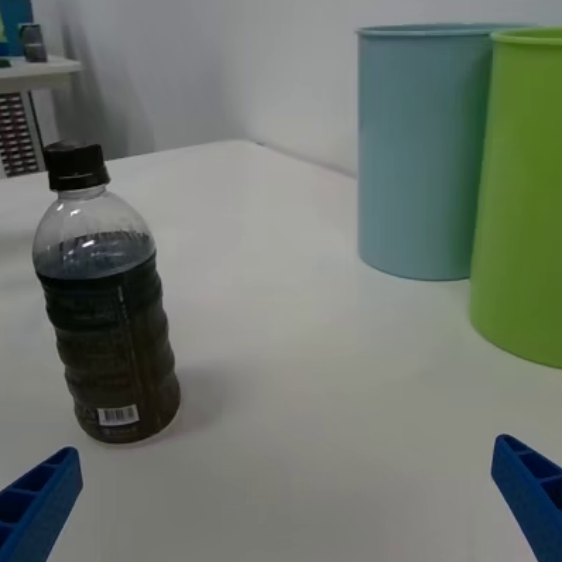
Prompt: What gripper opening do I need for the bottle at pixel x=103, y=311? I need it in cm. Format: JSON
Response: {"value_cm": 6}

Prompt: how long is the bottle at pixel x=103, y=311
I need it in cm. Format: JSON
Response: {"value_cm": 18}

Prompt: Checking: how far is the table at pixel x=318, y=551 from my camera right now? I need it in cm. Format: JSON
Response: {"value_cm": 28}

Prompt: What is the distance between the camera and the bottle at pixel x=103, y=311? I need it in cm. Format: JSON
Response: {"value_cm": 30}

